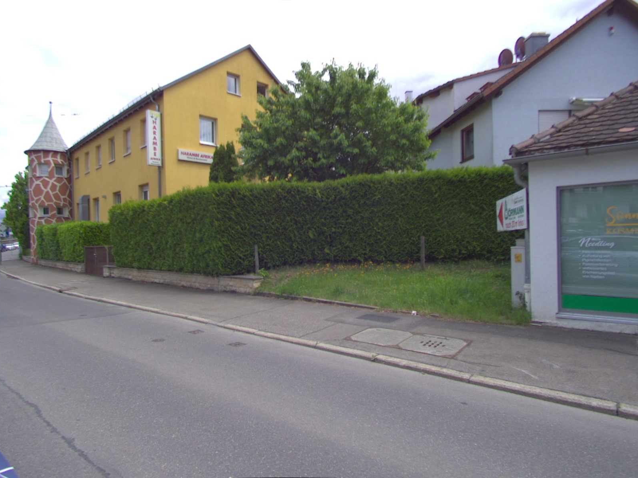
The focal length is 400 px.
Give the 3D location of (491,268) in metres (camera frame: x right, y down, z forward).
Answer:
(4.44, 0.73, 10.66)

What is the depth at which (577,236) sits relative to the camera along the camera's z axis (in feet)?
20.5

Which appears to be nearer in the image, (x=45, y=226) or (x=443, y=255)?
(x=443, y=255)

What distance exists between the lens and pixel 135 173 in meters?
20.8

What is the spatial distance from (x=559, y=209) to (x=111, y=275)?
15.9 m

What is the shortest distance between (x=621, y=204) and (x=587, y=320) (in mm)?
1681

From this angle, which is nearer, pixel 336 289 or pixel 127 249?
pixel 336 289

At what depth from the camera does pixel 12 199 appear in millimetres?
37568

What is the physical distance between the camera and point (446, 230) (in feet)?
35.6

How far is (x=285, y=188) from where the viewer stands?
35.1 feet

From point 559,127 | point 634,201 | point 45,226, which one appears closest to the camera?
point 634,201

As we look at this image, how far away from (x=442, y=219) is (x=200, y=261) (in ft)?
22.4

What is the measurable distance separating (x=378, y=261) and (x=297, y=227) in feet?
7.75

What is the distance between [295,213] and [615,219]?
6.79 meters

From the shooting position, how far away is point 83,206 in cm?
2587

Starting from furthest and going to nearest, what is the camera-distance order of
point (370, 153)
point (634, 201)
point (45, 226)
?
point (45, 226) > point (370, 153) > point (634, 201)

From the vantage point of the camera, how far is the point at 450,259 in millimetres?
11011

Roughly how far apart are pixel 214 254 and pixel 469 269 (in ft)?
22.4

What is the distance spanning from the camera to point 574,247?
6.31m

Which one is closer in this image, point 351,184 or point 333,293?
point 333,293

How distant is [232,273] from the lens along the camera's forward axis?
10.8m

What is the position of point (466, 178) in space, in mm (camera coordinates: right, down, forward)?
(3818, -1542, 10703)

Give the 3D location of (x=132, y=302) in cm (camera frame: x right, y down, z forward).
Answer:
(-487, 161, 1005)
